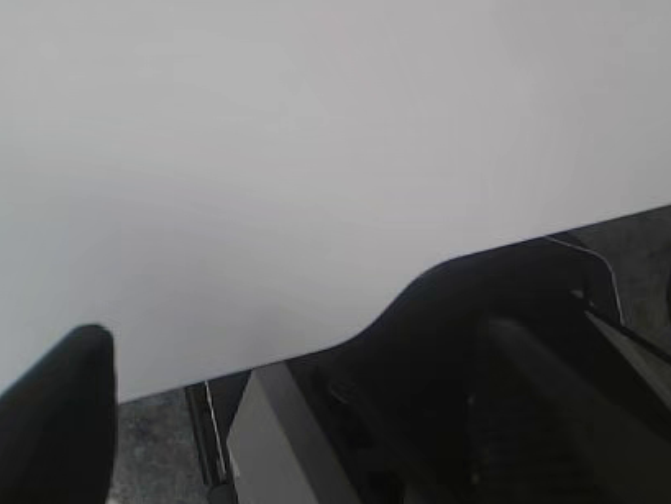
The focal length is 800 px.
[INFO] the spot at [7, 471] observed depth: 3.2 inches.
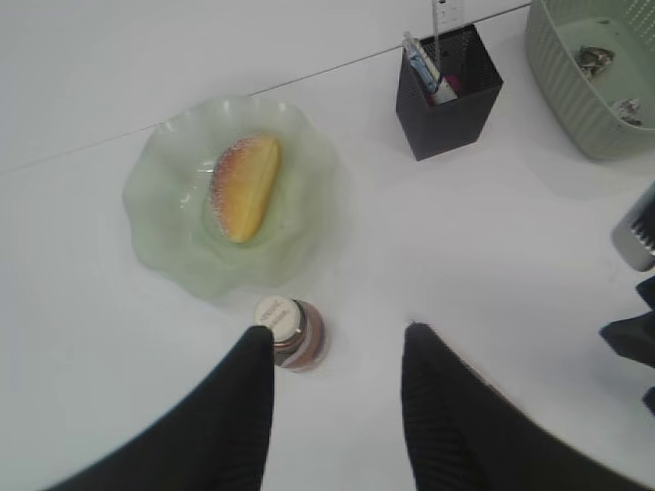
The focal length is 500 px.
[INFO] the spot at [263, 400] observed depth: 4.1 inches.
